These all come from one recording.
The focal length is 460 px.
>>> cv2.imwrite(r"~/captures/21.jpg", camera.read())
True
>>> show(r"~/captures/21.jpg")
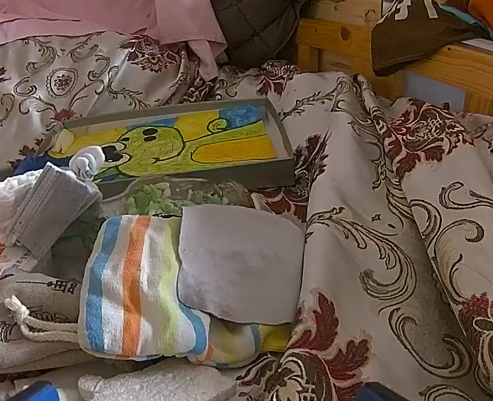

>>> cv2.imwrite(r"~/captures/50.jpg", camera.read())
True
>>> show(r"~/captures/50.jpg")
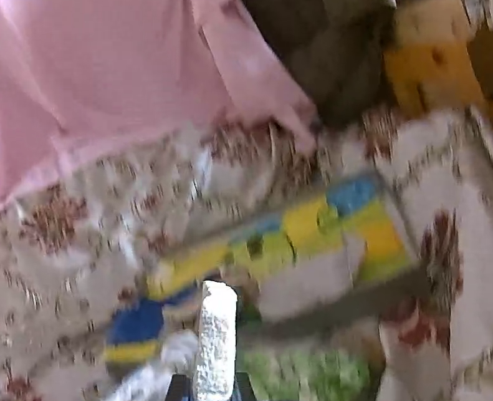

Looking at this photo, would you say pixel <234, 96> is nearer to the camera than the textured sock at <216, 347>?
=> no
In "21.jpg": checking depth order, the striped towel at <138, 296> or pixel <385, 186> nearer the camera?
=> the striped towel at <138, 296>
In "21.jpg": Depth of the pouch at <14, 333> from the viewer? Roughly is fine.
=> 28 centimeters
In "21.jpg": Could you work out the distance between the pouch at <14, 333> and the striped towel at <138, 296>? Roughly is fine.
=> 10 centimeters
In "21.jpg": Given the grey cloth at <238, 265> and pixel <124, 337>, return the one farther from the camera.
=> the grey cloth at <238, 265>
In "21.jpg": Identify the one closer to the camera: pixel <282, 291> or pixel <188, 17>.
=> pixel <282, 291>
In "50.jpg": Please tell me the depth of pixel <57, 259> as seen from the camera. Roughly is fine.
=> 73 centimeters
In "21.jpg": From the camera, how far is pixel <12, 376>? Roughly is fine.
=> 27 centimeters
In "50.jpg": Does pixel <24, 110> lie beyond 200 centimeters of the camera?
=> no
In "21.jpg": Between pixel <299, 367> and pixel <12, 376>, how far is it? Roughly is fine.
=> 19 centimeters
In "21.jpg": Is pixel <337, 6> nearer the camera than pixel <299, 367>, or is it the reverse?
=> pixel <299, 367>
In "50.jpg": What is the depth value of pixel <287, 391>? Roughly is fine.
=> 31 centimeters
